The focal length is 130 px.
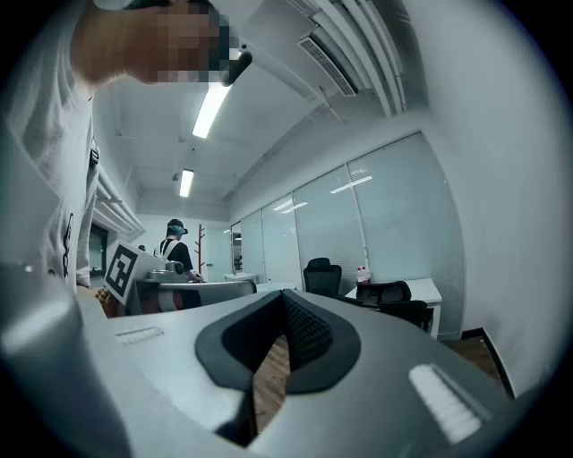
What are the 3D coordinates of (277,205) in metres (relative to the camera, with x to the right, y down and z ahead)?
(-0.173, -0.473, 2.915)

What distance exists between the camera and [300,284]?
91.36 inches

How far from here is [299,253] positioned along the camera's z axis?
7.858 ft

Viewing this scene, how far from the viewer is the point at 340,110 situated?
180.5cm

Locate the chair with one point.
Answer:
(393, 297)

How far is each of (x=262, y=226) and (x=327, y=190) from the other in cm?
183.4

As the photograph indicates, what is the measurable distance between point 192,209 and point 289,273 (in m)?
3.905

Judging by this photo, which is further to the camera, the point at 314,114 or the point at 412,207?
the point at 314,114

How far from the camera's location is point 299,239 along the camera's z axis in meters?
2.416

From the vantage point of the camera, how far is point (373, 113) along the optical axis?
1425 mm

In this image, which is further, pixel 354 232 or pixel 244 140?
pixel 244 140

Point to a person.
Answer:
(176, 247)

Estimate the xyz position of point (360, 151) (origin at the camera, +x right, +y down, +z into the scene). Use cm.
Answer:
(105.6, -107.2, 164.1)

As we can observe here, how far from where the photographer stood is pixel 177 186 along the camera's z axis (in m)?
3.376

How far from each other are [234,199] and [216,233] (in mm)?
1413

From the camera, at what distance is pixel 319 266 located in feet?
5.682

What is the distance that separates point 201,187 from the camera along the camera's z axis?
382.5 cm

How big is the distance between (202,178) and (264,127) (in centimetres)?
239.6

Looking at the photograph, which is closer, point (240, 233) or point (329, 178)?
point (329, 178)
